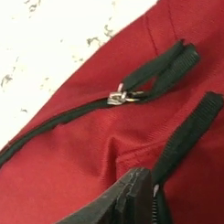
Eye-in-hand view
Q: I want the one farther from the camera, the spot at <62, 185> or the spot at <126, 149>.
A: spot at <62, 185>
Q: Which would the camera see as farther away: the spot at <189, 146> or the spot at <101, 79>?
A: spot at <101, 79>
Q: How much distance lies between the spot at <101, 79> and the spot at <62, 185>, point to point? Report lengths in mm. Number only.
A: 66
